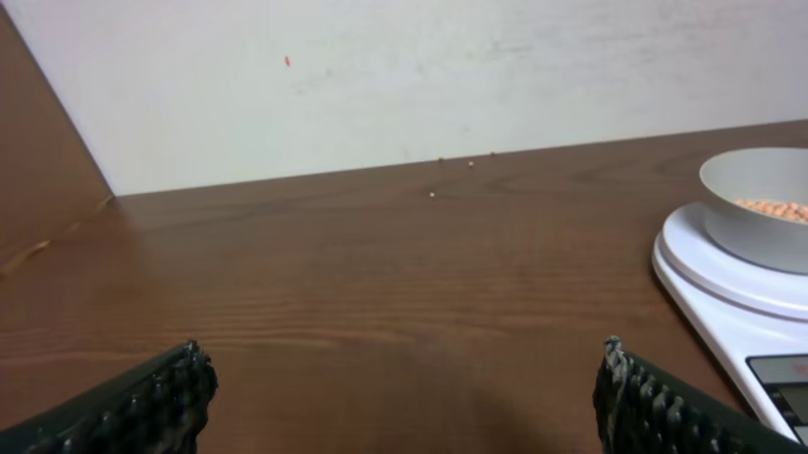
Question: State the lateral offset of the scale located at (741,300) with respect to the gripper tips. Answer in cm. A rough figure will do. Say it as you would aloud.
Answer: Right: twenty-two centimetres

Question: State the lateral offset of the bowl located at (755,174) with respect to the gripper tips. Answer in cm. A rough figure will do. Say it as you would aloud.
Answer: Right: twenty-eight centimetres

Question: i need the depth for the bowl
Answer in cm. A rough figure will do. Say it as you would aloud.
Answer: Thirty-three centimetres

